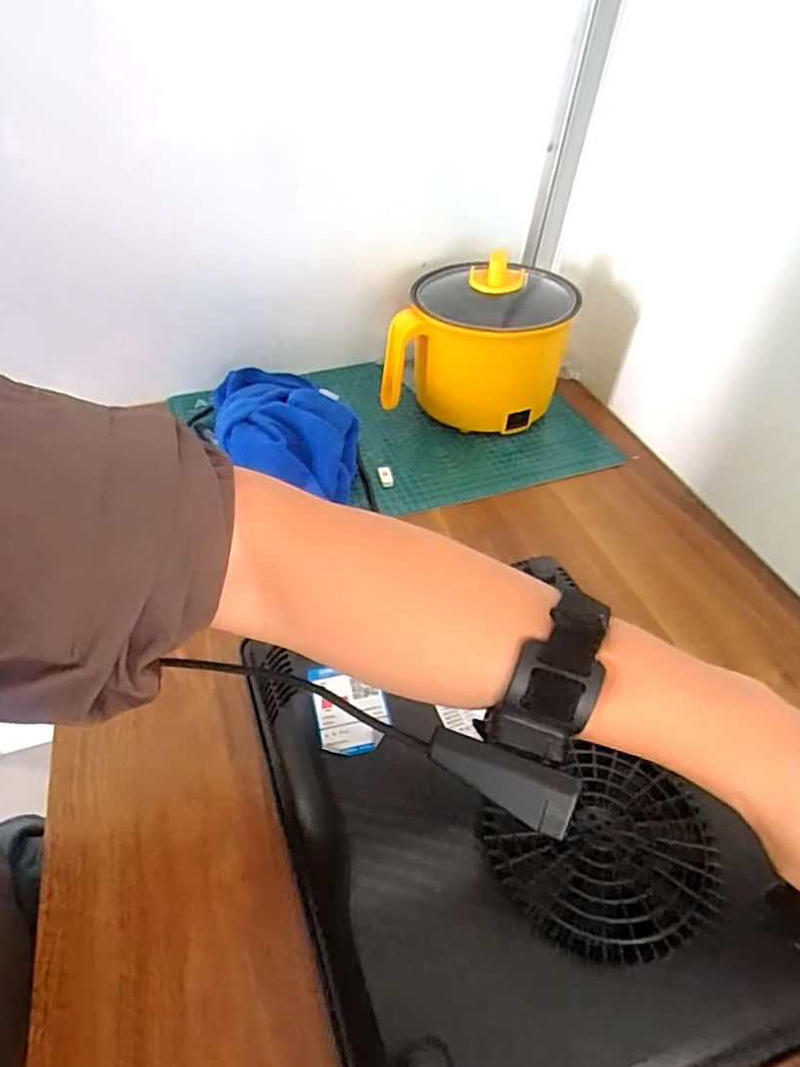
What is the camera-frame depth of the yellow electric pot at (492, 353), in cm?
66.5
